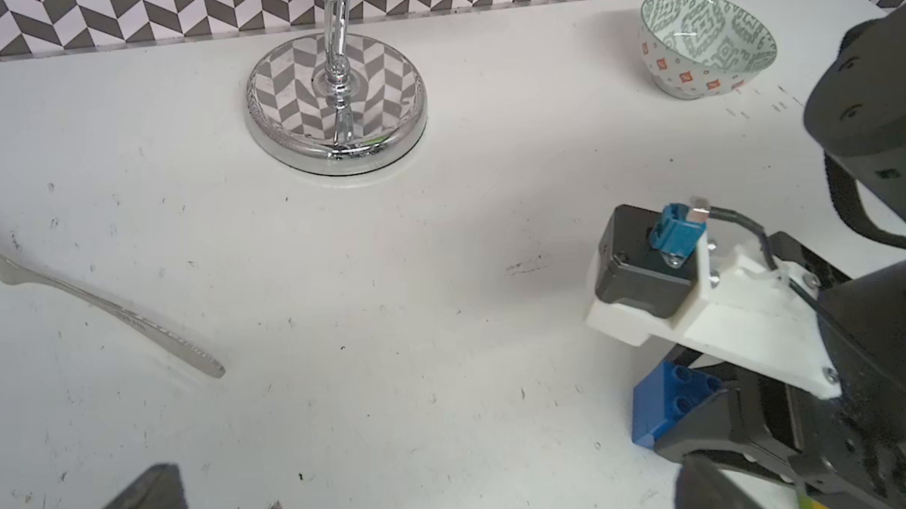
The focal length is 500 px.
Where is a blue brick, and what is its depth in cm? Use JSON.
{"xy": [673, 386], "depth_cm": 26.6}
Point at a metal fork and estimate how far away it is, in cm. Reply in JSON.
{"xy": [9, 273], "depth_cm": 29.5}
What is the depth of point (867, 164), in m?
0.151
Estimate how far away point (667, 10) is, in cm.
46.7
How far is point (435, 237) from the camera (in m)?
0.344
